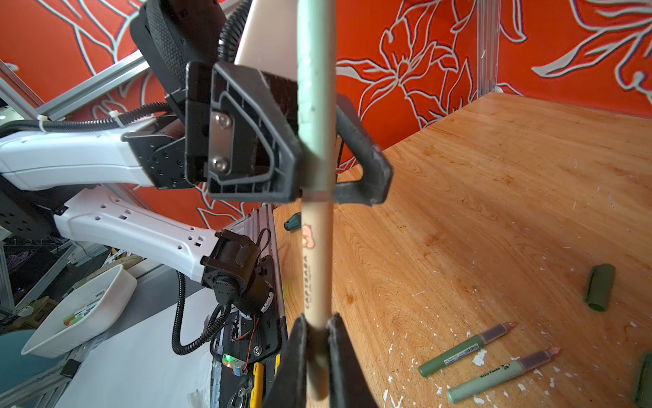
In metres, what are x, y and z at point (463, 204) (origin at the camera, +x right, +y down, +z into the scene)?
(0.267, 0.009, 0.422)

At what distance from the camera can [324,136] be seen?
74 millimetres

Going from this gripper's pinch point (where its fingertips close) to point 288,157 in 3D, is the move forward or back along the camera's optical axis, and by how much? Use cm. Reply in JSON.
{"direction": "back", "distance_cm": 1.8}

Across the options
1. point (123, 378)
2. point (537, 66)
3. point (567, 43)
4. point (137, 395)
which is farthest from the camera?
point (537, 66)

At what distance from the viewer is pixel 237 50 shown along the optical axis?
0.117 m

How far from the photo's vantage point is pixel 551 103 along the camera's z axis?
525 millimetres

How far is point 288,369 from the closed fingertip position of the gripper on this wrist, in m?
0.029

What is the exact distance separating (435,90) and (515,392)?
0.667 meters

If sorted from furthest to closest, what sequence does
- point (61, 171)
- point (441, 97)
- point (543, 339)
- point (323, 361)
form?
1. point (441, 97)
2. point (61, 171)
3. point (543, 339)
4. point (323, 361)

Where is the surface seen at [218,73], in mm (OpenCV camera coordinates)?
(-44, -51, 99)

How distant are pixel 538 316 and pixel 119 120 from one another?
523 mm

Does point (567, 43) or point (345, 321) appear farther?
point (567, 43)

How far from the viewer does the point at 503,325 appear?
267mm

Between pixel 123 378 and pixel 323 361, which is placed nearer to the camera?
pixel 323 361

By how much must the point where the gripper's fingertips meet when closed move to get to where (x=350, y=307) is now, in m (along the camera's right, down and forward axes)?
(0.050, 0.111, 0.270)

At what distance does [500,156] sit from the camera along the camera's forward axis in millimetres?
471

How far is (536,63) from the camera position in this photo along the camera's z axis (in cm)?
54.6

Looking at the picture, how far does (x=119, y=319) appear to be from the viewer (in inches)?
23.04

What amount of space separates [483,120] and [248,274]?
65.0 cm

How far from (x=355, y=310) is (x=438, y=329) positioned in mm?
117

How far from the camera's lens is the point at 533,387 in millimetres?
230

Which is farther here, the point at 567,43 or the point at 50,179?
the point at 567,43

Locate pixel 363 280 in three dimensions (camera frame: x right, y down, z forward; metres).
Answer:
(0.076, 0.130, 0.393)

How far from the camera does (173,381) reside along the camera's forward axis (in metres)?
0.394

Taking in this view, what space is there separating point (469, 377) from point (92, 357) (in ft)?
2.465

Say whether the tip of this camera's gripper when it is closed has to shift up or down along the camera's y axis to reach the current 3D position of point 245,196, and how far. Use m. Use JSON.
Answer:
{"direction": "up", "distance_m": 0.052}

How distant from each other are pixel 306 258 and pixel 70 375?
763 millimetres
